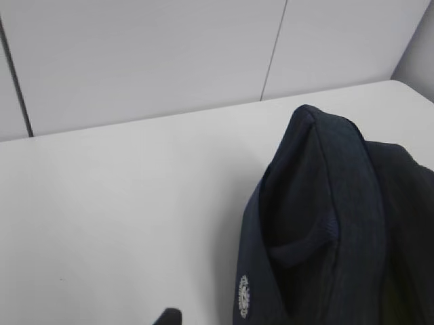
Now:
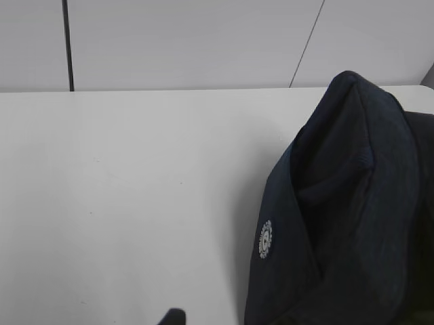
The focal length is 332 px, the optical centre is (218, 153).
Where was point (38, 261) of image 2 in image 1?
out of view
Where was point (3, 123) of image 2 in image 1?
out of view
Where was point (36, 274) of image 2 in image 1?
out of view
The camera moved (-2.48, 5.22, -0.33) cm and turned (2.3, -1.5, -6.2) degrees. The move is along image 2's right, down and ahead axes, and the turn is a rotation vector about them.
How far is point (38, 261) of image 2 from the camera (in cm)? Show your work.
In image 1: out of view, so can't triangulate
Depth by eye ≈ 29.3 cm
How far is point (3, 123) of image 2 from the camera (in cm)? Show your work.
In image 1: out of view, so can't triangulate
Depth by eye ≈ 37.2 cm
